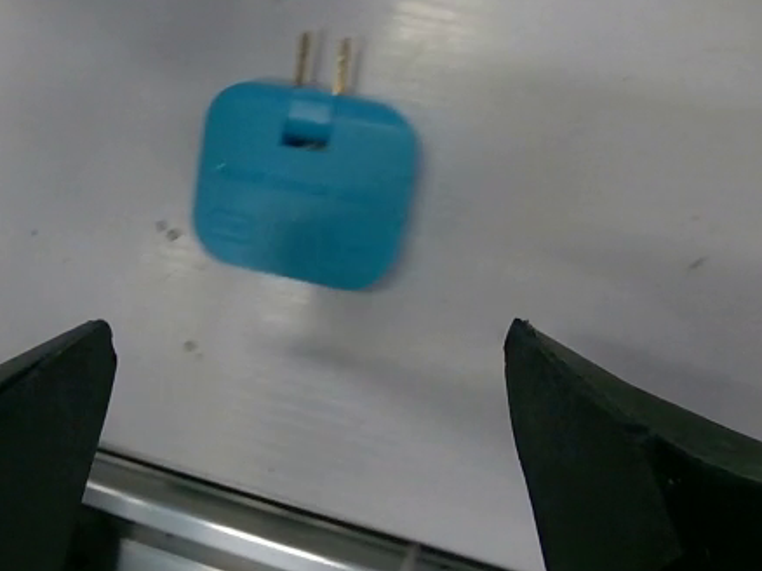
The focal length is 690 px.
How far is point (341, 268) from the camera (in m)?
0.206
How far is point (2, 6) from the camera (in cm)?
23.6
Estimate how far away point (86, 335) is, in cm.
13.8
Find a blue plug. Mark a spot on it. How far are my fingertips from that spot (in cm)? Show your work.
Where the fingertips would meet: at (306, 344), depth ≈ 14.9 cm
Blue plug: at (307, 174), depth ≈ 20.5 cm
Ahead = object depth − fingertip depth = 20.5 − 14.9 = 5.6 cm
Right of the fingertips ≈ -0.2 cm
Down from the fingertips ≈ -4.4 cm
Straight-line distance = √(ahead² + right² + down²) = √(5.6² + (-0.2)² + (-4.4)²) = 7.1 cm
